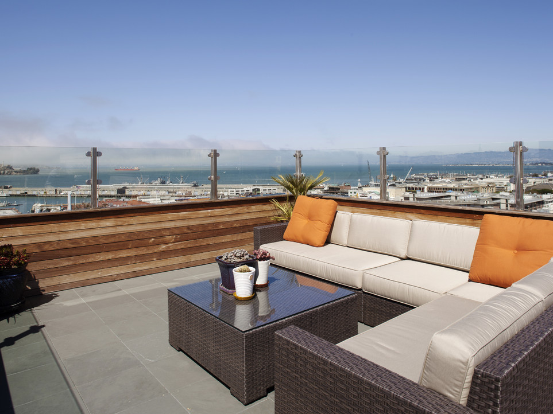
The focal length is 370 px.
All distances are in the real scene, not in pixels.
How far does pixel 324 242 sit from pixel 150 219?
2112 mm

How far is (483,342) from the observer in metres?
1.06

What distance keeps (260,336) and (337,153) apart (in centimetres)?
373

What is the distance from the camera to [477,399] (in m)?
0.99

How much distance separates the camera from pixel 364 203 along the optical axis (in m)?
4.64

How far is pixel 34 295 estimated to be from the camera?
375 centimetres

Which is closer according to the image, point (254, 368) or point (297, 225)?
point (254, 368)

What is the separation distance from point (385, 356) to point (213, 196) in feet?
11.9

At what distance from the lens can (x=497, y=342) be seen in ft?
3.60

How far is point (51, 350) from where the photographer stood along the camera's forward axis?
8.47ft

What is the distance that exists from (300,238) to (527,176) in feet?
7.31

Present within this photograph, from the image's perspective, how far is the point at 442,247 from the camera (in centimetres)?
308

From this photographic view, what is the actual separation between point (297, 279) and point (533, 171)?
2.39 meters

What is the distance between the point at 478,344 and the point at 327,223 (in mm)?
2908

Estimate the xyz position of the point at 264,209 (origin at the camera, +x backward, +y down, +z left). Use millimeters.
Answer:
(-5394, 30, 177)

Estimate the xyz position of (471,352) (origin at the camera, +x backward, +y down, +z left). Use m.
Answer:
(-1.01, 0.40, -0.53)

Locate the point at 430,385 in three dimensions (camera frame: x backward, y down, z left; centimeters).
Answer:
(-110, 53, -46)

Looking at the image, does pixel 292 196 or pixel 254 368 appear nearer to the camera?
pixel 254 368

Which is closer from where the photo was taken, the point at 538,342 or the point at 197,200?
the point at 538,342

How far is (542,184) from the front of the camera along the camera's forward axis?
334 cm

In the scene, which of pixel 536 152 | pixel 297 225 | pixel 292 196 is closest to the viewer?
pixel 536 152

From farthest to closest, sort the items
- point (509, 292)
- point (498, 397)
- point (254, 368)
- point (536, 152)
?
1. point (536, 152)
2. point (254, 368)
3. point (509, 292)
4. point (498, 397)

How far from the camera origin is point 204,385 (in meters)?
2.15
